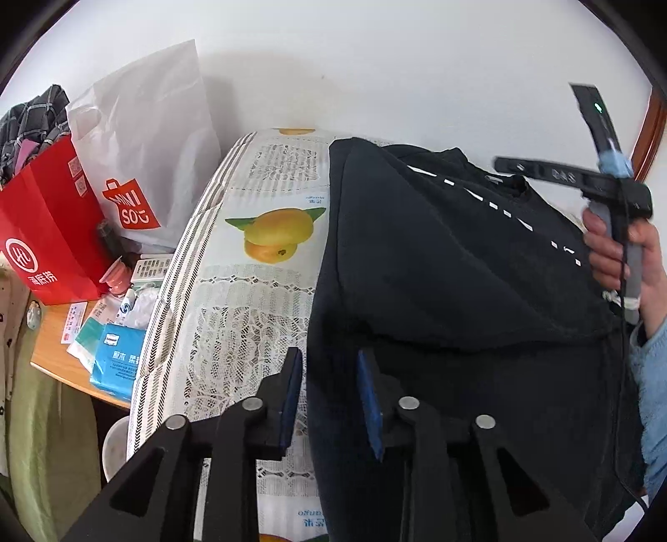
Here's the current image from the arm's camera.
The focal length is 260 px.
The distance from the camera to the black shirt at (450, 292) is 6.5 inches.
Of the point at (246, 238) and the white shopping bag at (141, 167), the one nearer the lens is the point at (246, 238).
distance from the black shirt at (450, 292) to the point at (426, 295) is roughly 0.8 inches
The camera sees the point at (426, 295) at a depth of 6.3 inches.
